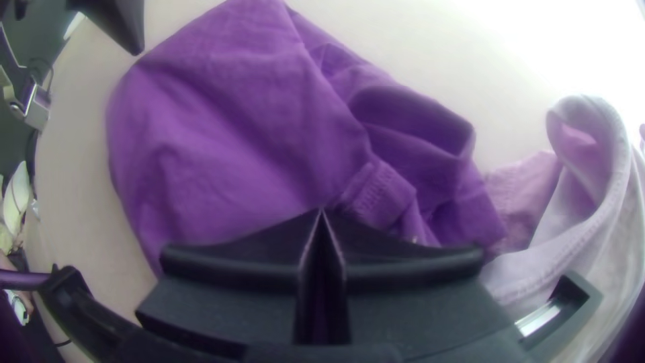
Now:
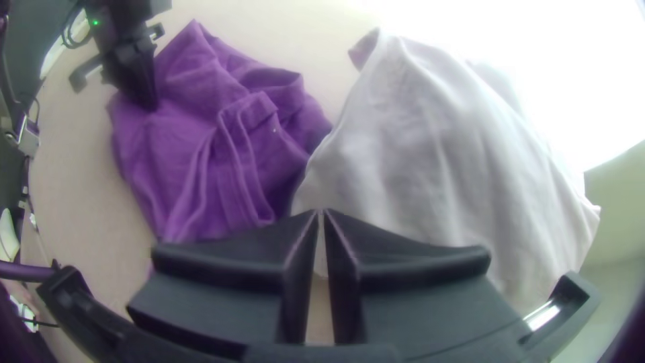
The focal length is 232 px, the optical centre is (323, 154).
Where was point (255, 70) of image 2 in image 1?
[380, 90]
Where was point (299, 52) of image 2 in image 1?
[425, 60]
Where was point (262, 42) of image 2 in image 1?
[368, 30]
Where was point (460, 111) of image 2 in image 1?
out of view
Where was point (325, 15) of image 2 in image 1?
[449, 13]
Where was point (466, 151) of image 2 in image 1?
out of view
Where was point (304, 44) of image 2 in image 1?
[430, 48]
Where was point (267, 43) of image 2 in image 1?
[376, 33]
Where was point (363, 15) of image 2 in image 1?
[491, 25]
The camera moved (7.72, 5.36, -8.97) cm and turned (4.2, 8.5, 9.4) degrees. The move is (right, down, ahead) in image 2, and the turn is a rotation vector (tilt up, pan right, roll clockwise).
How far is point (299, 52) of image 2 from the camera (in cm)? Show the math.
In image 1: (425, 60)
Lens distortion: too large to triangulate
Depth ~ 27.4 cm
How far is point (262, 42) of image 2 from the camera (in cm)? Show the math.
In image 1: (368, 30)
Lens distortion: too large to triangulate
Depth ~ 27.8 cm
